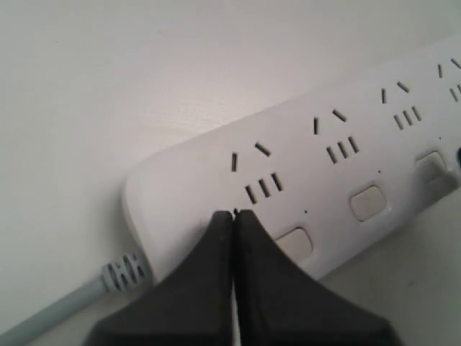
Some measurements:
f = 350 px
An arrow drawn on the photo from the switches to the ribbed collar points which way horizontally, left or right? left
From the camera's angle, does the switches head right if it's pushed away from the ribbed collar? yes
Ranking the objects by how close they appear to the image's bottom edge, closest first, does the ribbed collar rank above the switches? yes
